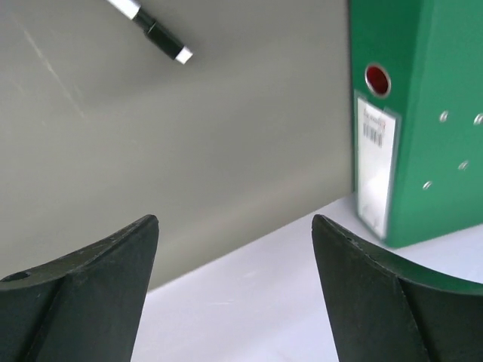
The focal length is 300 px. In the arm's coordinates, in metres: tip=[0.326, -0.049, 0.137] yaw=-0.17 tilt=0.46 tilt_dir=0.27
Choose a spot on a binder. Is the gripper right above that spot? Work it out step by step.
Binder: pixel (416, 49)
Spot straight below the gripper: (173, 119)
Error right in the picture: about 0.148 m
Error up in the picture: about 0.059 m
Picture right, in the arm's axes = (cos(yaw), sin(yaw)) = (cos(-0.17), sin(-0.17)) = (0.986, -0.169)
Picture up, in the arm's axes = (-sin(yaw), cos(yaw)) = (0.169, 0.986)
Move = error right * picture right + error up * picture up = 0.148 * (0.986, -0.169) + 0.059 * (0.169, 0.986) = (0.156, 0.033) m
Goal = tip + move = (0.326, -0.049) + (0.156, 0.033) = (0.482, -0.016) m
Length of the move = sqrt(0.156^2 + 0.033^2) = 0.159 m
Lined up (within 0.02 m)? 0.159 >= 0.02, so no
